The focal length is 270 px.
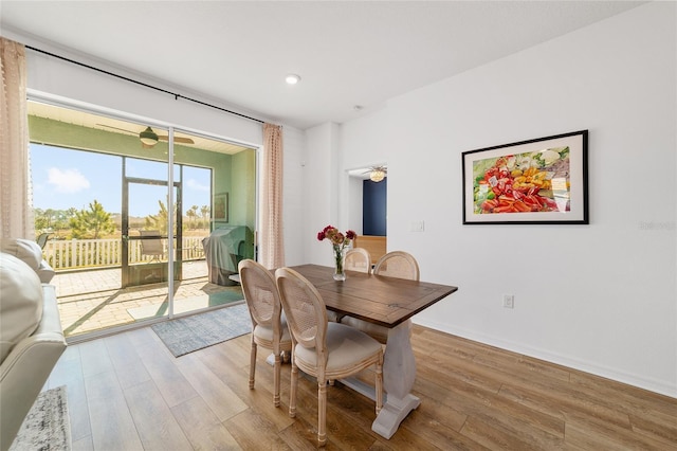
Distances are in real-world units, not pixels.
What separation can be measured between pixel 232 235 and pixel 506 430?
371cm

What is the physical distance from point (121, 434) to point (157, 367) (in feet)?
2.42

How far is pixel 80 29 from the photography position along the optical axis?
230 centimetres

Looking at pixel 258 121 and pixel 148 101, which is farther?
pixel 258 121

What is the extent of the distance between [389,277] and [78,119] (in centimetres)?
351

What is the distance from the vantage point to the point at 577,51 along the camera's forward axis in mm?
2303

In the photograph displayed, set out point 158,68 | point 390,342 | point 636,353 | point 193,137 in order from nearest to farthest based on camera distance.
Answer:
1. point 390,342
2. point 636,353
3. point 158,68
4. point 193,137

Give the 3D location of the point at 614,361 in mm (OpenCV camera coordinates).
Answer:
(2190, 1080, 2166)

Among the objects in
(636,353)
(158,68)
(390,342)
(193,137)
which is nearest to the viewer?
(390,342)

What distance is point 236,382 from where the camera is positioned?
6.83ft

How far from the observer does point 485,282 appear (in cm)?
279

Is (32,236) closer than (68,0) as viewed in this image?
No

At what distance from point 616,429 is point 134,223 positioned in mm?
4483

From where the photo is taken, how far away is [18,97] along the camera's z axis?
7.61ft

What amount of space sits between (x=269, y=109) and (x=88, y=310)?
327 centimetres

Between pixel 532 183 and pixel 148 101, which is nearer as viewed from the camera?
pixel 532 183

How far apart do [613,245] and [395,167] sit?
217 centimetres

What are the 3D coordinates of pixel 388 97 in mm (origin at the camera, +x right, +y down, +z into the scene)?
(648, -1643, 3512)

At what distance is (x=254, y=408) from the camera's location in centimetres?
180

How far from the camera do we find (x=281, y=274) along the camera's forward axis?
153 centimetres

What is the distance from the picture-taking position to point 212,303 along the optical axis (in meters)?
3.79

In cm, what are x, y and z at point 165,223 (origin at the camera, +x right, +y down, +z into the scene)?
(-212, -2, 335)

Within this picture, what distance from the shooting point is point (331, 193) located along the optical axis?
437cm
